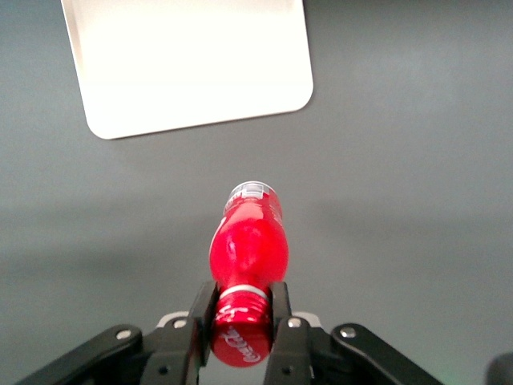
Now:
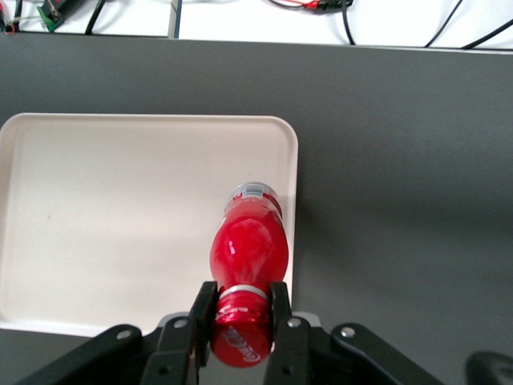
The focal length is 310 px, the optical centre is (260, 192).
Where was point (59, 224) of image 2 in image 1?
[125, 53]
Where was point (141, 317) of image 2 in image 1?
[203, 107]
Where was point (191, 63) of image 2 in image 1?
out of view
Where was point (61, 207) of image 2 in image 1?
[123, 40]
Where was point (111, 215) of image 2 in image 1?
[164, 38]
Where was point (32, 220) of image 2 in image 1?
[103, 55]
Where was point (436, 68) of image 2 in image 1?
out of view
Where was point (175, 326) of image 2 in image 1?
on the gripper
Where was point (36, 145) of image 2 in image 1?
out of view
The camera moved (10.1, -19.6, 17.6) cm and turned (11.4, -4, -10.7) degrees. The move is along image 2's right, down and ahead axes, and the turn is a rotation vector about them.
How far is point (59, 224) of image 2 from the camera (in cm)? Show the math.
Match in image 1: (125, 53)
Lens distortion: small
Corrected for the turn = (125, 53) rotated by (-11.4, 4, 10.7) degrees = (178, 106)
Disparity in x = 178 − 59 = 119 px
Pixels from centre = 178 − 260 = -82 px
Depth = (focal length × move right − pixels from centre × move ahead) / disparity = (310 × 10.1 − (-82) × 17.6) / 119 = (3131 − (-1443.2)) / 119 = 4574.2 / 119 = 38.4 cm
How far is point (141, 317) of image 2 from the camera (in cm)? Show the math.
Match in image 1: (203, 107)
Lens distortion: small
Corrected for the turn = (203, 107) rotated by (-11.4, 4, 10.7) degrees = (237, 164)
Disparity in y = 164 − 317 = -153 px
Pixels from centre = 164 − 192 = -28 px
Depth = (focal length × move down − pixels from centre × move ahead) / disparity = (310 × (-19.6) − (-28) × 17.6) / (-153) = (-6076 − (-492.8)) / (-153) = -5583.2 / (-153) = 36.5 cm
